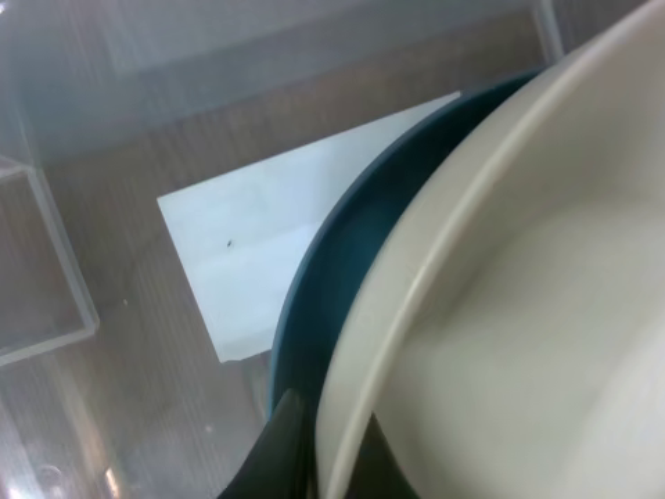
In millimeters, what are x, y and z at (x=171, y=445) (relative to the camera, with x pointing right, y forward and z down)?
(-69, 189, 84)

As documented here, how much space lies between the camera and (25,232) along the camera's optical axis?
0.18 metres

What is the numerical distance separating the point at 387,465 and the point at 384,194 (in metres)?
0.10

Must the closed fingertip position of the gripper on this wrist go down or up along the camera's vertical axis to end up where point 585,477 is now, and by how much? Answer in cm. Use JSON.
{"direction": "down", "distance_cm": 3.3}

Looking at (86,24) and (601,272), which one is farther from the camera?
(86,24)

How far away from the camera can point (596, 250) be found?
4.75 inches

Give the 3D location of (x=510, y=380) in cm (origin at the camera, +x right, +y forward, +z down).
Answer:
(4.8, 12.3, 3.5)

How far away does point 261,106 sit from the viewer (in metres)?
0.18

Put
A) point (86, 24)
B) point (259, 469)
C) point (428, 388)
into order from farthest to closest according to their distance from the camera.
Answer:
point (86, 24) > point (428, 388) > point (259, 469)

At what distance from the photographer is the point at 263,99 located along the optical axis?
181 mm

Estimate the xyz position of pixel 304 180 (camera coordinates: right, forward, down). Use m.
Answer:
(-0.012, 0.184, -0.028)

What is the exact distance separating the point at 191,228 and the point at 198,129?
0.04 metres

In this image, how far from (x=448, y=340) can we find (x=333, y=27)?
134 millimetres

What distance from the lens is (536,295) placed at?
120 mm

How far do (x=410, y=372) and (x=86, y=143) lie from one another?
15.3 cm

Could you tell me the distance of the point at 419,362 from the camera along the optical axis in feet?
0.38

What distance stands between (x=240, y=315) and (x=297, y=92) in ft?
0.31

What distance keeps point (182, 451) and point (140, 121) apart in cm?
14.0

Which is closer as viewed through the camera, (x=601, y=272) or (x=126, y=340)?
(x=601, y=272)

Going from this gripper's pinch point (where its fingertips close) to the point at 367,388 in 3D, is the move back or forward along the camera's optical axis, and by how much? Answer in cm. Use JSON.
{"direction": "back", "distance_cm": 2.4}

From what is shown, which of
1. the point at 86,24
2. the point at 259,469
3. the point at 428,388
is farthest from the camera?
the point at 86,24

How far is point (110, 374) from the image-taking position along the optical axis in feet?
0.60

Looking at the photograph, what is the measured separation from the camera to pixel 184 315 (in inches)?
7.28

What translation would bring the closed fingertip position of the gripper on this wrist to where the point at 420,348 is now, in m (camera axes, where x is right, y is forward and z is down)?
(0.027, 0.020, -0.009)

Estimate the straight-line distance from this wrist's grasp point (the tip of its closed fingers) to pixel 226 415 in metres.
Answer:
0.11

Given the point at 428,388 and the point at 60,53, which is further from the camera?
the point at 60,53

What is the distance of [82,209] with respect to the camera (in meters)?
0.18
